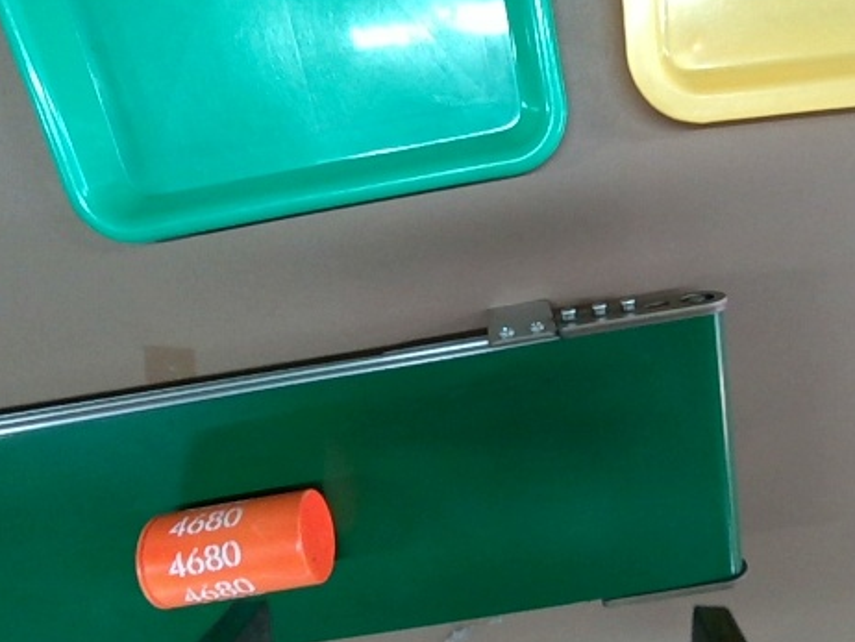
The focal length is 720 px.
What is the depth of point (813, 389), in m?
0.43
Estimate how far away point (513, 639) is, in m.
0.48
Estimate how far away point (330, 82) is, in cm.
36.2
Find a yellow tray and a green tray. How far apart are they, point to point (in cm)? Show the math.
Yellow tray: at (759, 17), depth ≈ 35.7 cm
Green tray: at (228, 73), depth ≈ 35.9 cm
Offset across the image ≈ 26.9 cm
Depth offset = 35.9 - 35.7 = 0.2 cm
Total distance = √(offset across the image² + depth offset²) = √(26.9² + 0.2²) = 26.9 cm
